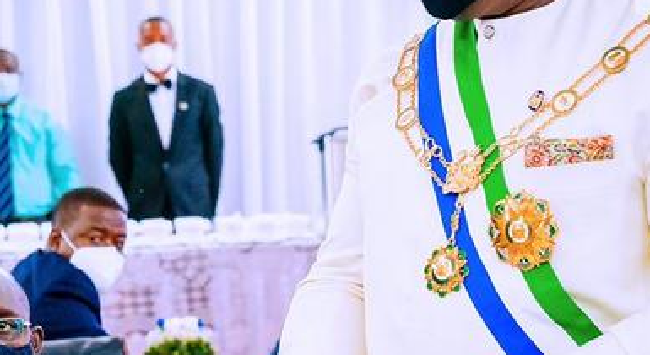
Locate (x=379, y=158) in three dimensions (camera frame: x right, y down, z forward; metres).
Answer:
(0.07, -0.03, 2.34)

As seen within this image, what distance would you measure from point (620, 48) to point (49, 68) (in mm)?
9666

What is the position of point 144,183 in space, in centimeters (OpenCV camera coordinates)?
(-111, 4, 1059)

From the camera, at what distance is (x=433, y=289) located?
7.36 ft

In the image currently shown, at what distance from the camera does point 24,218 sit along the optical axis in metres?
10.4

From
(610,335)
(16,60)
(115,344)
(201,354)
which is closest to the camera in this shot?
(610,335)

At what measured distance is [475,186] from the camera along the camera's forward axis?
7.32ft

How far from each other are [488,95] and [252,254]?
19.1 ft

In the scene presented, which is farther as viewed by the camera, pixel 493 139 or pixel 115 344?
pixel 115 344

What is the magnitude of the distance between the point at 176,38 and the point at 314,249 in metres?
3.69

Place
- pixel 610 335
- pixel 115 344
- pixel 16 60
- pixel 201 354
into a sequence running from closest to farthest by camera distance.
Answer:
pixel 610 335, pixel 115 344, pixel 201 354, pixel 16 60

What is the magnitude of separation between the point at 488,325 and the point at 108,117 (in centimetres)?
902

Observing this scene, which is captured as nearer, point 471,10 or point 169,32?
point 471,10

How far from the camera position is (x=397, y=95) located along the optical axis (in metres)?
2.39

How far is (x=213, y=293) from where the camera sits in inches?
315

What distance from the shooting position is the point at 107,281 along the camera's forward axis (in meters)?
6.69

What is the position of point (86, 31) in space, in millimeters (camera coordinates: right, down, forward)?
(-1623, -997, 11709)

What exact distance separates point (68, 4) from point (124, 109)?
132cm

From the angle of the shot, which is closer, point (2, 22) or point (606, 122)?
point (606, 122)

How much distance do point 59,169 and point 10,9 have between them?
5.10 ft

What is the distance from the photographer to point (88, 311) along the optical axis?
507 centimetres

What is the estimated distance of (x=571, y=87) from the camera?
222cm

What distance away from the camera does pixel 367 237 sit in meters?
2.34
